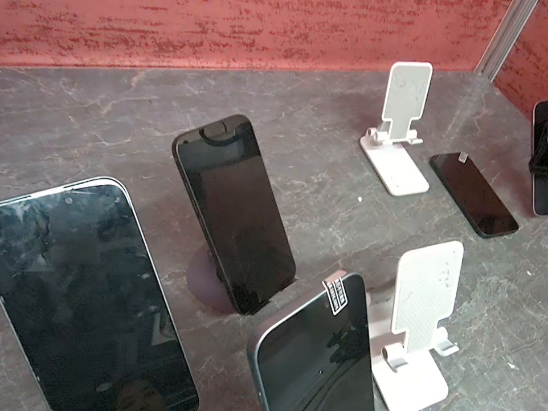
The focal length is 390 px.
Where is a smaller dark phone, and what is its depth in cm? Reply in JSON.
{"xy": [491, 220], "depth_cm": 52.6}
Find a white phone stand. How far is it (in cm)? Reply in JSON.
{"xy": [384, 142], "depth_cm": 52.5}
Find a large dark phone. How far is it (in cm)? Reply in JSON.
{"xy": [309, 353], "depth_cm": 19.0}
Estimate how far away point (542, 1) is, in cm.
75.2
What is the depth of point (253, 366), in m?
0.169
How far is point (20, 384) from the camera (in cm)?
28.5
